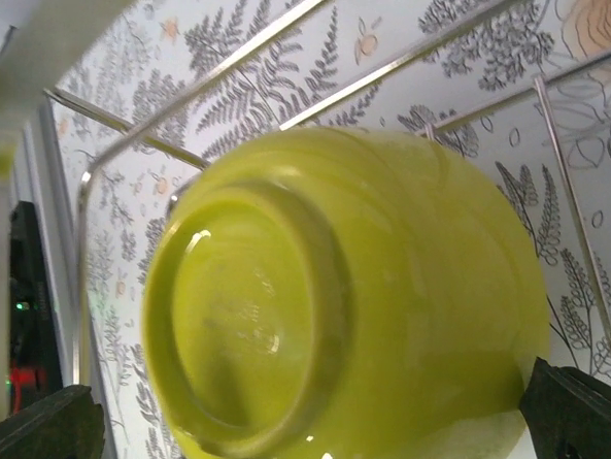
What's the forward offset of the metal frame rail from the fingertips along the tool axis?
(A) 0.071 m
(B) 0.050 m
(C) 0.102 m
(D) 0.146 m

(A) 0.071 m

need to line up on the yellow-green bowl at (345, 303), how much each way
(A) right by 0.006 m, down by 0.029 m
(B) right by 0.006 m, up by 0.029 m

(B) right by 0.006 m, up by 0.029 m

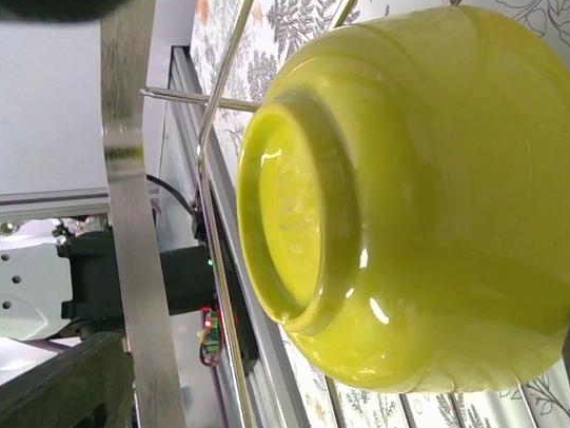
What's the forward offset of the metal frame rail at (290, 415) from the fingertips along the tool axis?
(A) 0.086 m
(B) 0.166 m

(B) 0.166 m

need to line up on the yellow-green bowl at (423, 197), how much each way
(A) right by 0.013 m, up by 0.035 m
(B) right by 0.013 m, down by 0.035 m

(A) right by 0.013 m, up by 0.035 m

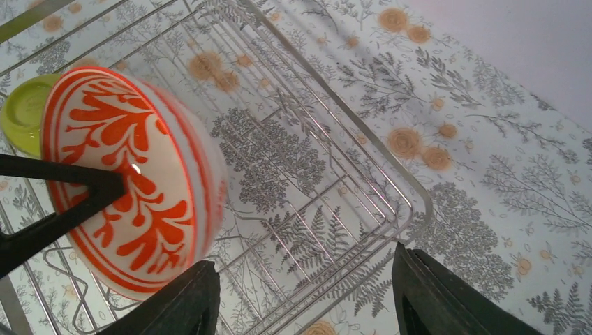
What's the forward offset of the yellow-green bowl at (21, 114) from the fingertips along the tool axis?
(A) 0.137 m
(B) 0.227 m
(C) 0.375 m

(B) 0.227 m

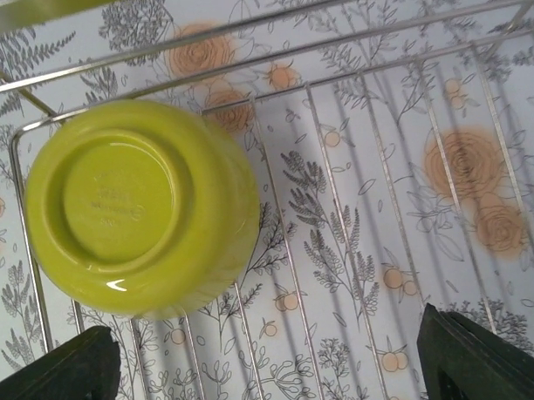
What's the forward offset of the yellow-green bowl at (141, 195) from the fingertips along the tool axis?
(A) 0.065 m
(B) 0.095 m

(A) 0.065 m

